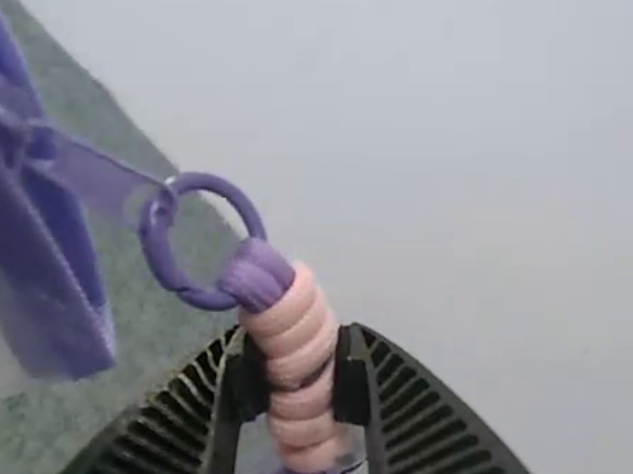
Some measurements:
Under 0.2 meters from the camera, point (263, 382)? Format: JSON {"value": true}
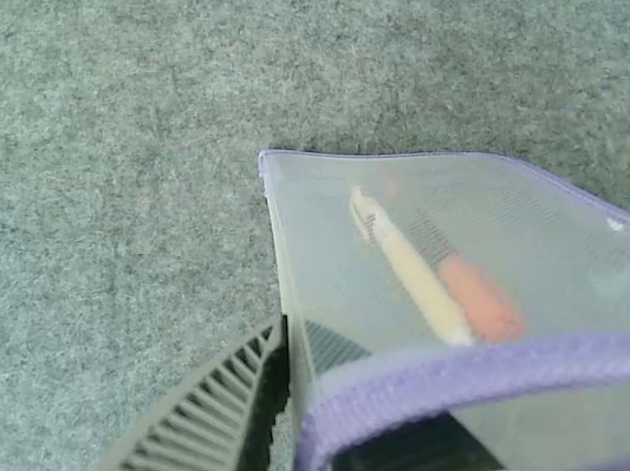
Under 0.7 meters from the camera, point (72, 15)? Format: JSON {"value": true}
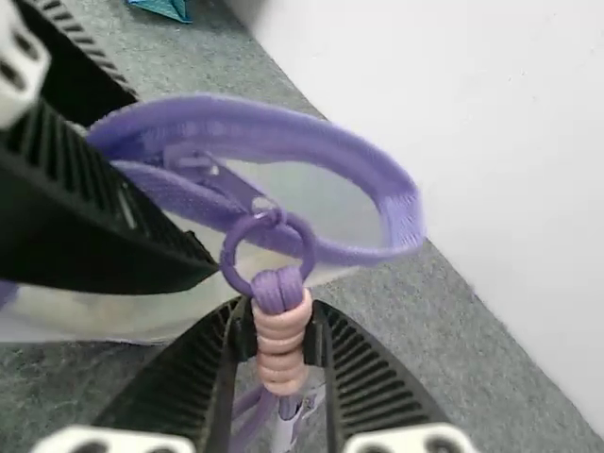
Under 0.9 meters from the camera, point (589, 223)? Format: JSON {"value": true}
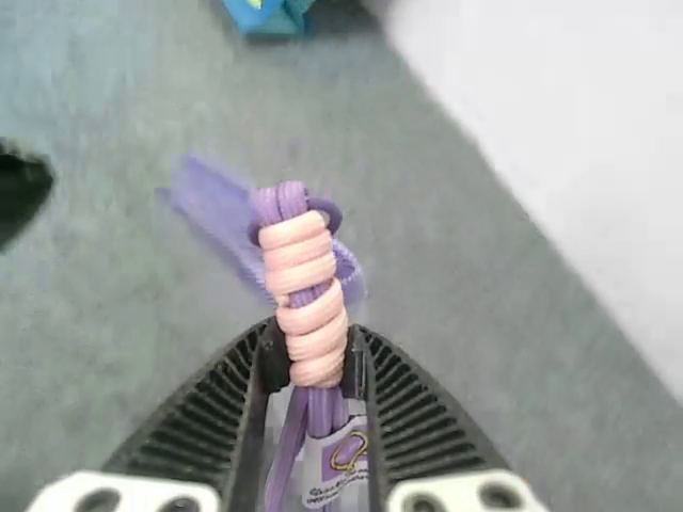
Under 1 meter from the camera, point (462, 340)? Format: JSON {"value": true}
